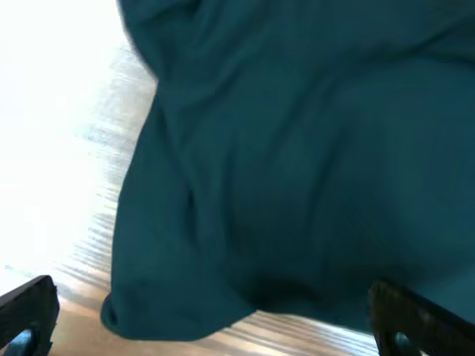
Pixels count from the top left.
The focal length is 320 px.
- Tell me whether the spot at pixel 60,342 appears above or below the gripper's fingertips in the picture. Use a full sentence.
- The spot at pixel 60,342 appears below the gripper's fingertips in the picture.
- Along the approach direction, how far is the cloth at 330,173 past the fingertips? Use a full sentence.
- Moving straight along its axis, the tool tip reaches the level of the cloth at 330,173 after 20.3 centimetres.
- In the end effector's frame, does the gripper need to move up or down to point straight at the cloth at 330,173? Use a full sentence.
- To aim directly at the cloth at 330,173, the end effector must shift, in its own frame, down.
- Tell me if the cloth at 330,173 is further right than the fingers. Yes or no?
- yes
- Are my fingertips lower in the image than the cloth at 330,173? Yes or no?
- Yes.
